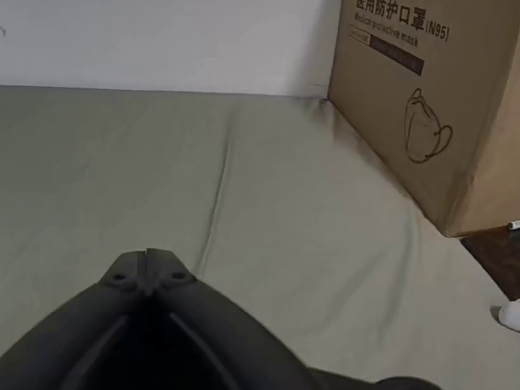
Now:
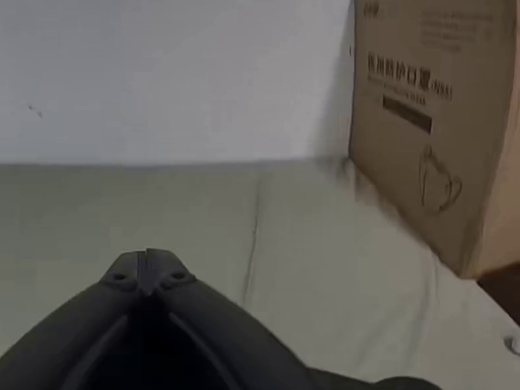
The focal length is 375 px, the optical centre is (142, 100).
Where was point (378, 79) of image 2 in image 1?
[367, 18]
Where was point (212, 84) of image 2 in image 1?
[188, 8]
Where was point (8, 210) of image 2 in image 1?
out of view
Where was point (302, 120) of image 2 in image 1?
[281, 55]
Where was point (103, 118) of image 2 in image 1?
[70, 38]
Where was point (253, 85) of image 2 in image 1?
[232, 13]
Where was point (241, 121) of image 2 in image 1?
[217, 50]
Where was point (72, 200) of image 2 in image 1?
[30, 121]
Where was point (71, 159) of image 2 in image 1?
[35, 81]
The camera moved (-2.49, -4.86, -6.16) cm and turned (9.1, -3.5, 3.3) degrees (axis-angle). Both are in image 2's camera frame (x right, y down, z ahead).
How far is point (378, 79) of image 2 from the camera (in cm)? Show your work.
In image 1: (367, 18)
Lens distortion: too large to triangulate
Estimated depth ≈ 81.3 cm
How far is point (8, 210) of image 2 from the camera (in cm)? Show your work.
In image 1: out of view, so can't triangulate
Estimated depth ≈ 82.0 cm
